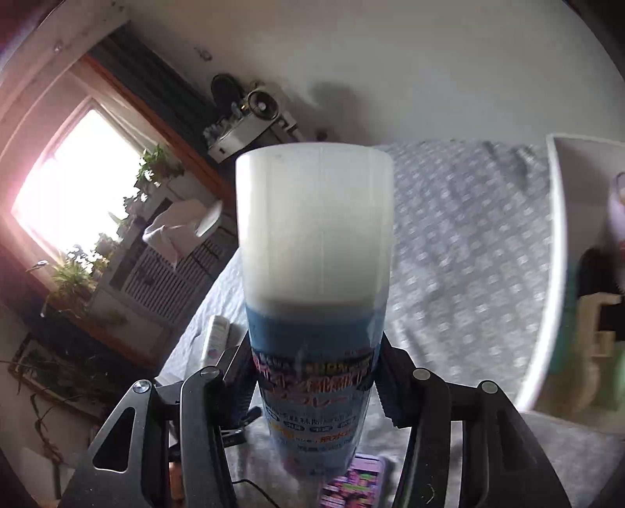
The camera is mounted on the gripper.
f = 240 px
[INFO] pixel [329, 205] camera depth (millimeters): 63
[INFO] front-most of pixel [316, 225], pixel [215, 211]: pixel [316, 225]
[INFO] pixel [335, 401] depth from viewpoint (millimeters): 79
[INFO] pixel [147, 124] distance from lens (millimeters): 1328
[INFO] farther object (pixel [314, 99] | pixel [276, 245]): pixel [314, 99]
